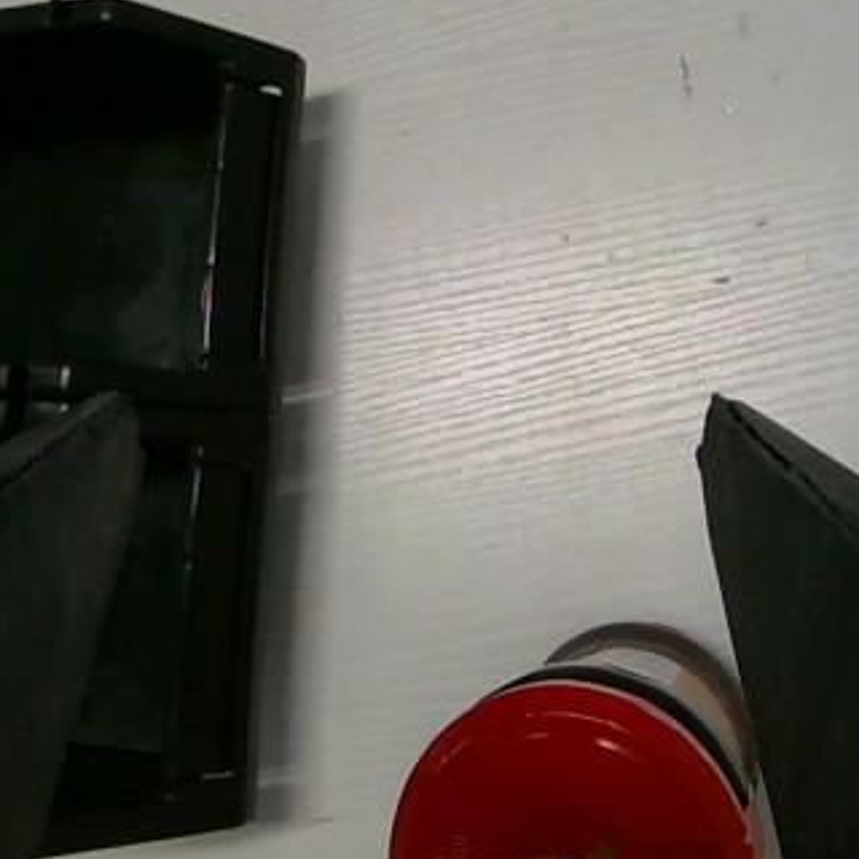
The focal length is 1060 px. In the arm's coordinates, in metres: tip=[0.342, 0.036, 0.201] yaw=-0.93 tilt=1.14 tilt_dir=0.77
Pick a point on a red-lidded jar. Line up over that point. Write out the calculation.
Red-lidded jar: at (583, 801)
Going straight down, the gripper lands at: (606, 496)
Gap right in the image ≈ 0.014 m (measured parallel to the ground, though from here the point appears left of the landing spot)
Gap up in the image ≈ -0.060 m
Image right, in the arm's axes = (cos(yaw), sin(yaw)) = (cos(-0.93), sin(-0.93)) = (0.598, -0.802)
Image up, in the arm's axes = (-sin(yaw), cos(yaw)) = (0.802, 0.598)
Move = gap right * image right + gap up * image up = 0.014 * (0.598, -0.802) + (-0.060) * (0.802, 0.598) = (-0.040, -0.047) m
New position = tip + move = (0.342, 0.036) + (-0.040, -0.047) = (0.302, -0.011) m
Distance to move = sqrt((-0.040)^2 + (-0.047)^2) = 0.062 m
Lined up before the move (within 0.02 m)? 0.062 >= 0.02, so no
